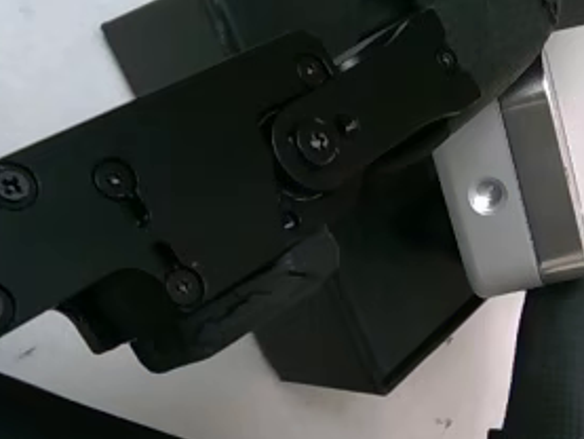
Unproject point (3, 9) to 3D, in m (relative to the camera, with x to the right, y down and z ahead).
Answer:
(-0.052, -0.038, 0.169)

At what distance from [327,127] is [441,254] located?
96 mm

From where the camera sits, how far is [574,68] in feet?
0.948

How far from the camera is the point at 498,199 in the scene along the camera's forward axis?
0.465ft

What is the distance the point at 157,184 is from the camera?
8.2 cm

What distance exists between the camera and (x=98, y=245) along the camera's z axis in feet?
0.257

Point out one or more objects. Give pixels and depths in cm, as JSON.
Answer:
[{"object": "box", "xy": [365, 281], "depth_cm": 16.9}]

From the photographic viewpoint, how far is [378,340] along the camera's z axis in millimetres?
170

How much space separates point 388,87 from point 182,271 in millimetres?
35

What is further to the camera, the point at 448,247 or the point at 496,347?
the point at 496,347

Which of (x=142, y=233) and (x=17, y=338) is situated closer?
(x=142, y=233)

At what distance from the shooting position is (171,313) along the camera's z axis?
0.083 metres

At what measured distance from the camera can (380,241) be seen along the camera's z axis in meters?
0.172

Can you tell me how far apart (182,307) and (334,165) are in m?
0.023

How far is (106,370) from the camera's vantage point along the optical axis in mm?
176

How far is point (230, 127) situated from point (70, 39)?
0.099m

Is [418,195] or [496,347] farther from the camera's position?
[496,347]

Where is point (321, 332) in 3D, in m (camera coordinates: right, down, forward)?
(0.006, 0.024, 0.174)
